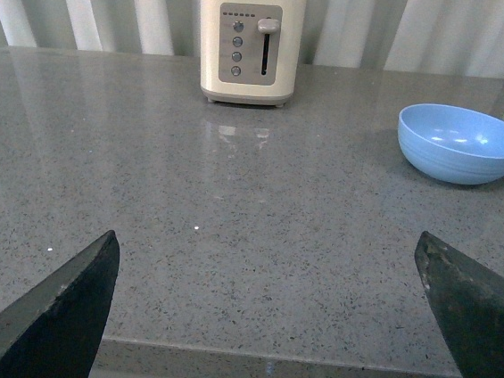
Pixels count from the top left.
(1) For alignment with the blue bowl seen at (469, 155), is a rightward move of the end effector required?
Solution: yes
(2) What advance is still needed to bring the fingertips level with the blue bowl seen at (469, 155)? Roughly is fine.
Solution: 23 cm
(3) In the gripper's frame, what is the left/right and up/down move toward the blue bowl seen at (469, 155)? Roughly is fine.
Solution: right by 23 cm / down by 10 cm
